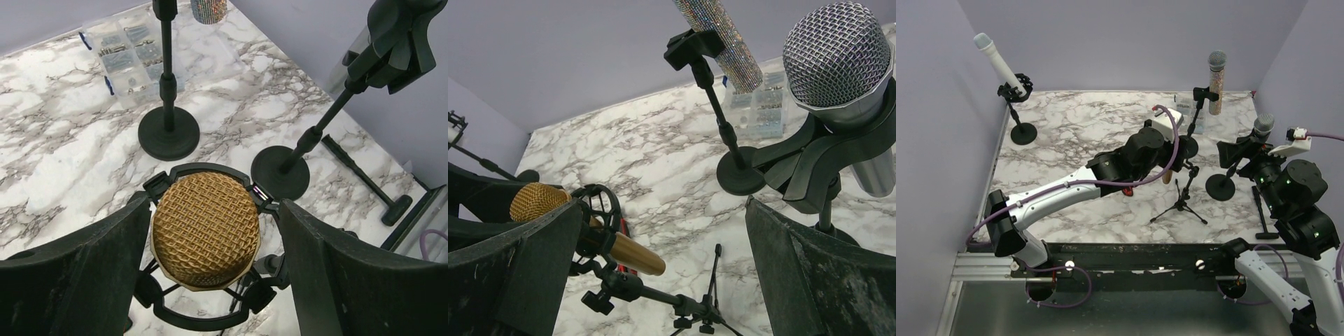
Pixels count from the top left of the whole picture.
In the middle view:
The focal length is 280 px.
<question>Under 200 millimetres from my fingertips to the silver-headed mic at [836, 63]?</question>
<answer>yes</answer>
